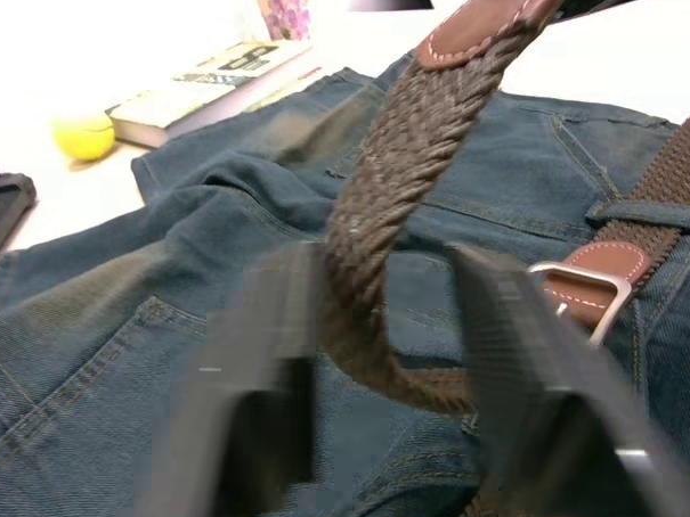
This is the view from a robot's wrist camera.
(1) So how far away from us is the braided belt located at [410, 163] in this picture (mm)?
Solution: It's roughly 96 mm from the lens.
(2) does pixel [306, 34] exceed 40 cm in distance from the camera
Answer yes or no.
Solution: Yes.
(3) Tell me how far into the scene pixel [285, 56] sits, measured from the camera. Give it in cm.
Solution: The depth is 58.4 cm.
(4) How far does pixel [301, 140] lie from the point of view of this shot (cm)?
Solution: Roughly 39.8 cm.
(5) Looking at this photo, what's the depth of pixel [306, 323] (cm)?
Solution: 6.5 cm.
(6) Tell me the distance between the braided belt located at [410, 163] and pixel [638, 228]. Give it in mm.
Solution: Around 190 mm, point to point.
